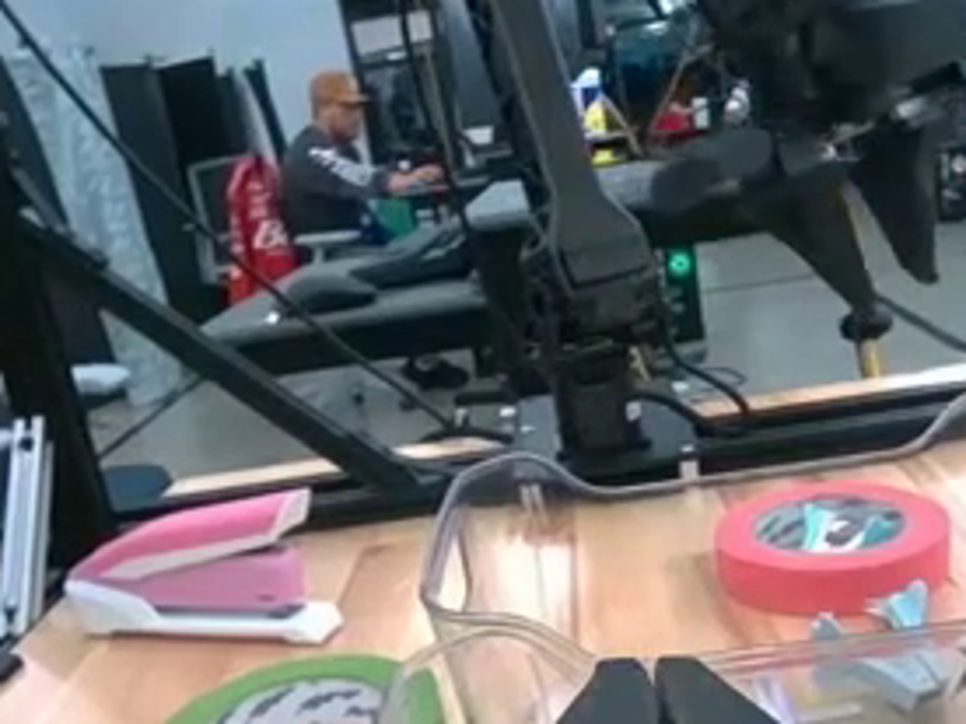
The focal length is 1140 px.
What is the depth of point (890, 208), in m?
0.543
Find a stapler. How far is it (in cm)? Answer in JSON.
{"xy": [201, 575], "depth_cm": 61.7}
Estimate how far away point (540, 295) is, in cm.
71.3
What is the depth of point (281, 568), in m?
0.601
